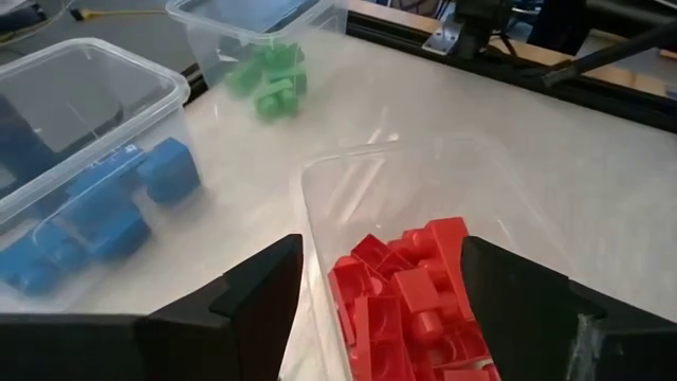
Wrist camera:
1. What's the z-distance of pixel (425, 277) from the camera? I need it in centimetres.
30.5 centimetres.
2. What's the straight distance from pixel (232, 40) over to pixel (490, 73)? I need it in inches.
18.4 inches.
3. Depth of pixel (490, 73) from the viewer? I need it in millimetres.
639 millimetres.
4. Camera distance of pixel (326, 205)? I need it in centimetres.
44.5 centimetres.
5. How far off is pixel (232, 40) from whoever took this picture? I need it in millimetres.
433 millimetres.
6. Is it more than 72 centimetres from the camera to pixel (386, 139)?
No.
